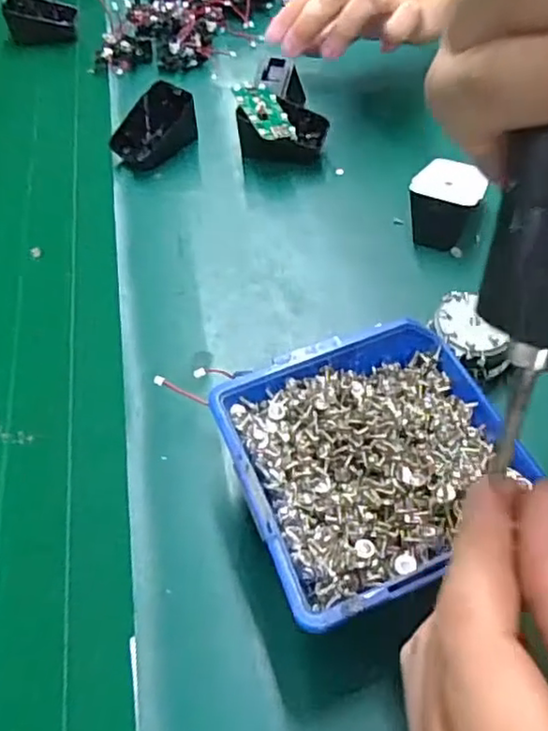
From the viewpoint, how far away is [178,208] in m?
0.447

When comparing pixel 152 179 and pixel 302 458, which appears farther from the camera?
pixel 152 179

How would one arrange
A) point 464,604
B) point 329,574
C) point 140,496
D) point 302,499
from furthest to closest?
point 140,496, point 302,499, point 329,574, point 464,604

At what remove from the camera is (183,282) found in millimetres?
406

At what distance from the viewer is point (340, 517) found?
0.264 m

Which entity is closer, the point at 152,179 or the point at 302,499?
the point at 302,499

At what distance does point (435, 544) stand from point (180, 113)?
36.6 cm

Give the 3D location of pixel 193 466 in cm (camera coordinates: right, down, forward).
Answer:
(-4.2, 5.1, 33.7)

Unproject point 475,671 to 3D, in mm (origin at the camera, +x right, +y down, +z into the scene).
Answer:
(45, 66, 144)

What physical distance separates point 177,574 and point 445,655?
0.178 meters

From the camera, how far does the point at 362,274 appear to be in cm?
40.9

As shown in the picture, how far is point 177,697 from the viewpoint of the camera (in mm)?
264

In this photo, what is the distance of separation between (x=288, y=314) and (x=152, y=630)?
7.55 inches

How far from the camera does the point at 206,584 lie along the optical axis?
0.302m

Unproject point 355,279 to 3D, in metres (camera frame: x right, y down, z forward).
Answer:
(0.053, -0.058, 0.406)

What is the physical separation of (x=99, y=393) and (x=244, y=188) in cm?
79.1

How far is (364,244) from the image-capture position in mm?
429

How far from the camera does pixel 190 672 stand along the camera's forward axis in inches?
10.66

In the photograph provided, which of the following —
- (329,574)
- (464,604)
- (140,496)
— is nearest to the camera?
(464,604)

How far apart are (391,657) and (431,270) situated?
0.231 metres

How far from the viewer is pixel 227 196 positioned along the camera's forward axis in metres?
0.458

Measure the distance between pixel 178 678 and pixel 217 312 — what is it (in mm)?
203

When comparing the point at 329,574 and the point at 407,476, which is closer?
the point at 329,574
